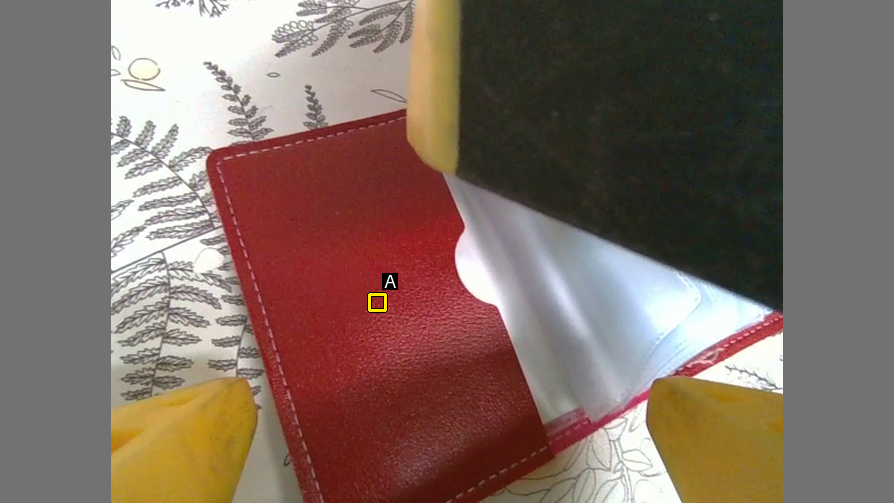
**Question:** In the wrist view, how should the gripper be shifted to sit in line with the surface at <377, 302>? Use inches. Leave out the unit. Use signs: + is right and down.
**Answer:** (-0.9, -0.3)

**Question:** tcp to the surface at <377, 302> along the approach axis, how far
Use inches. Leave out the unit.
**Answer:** 0.9

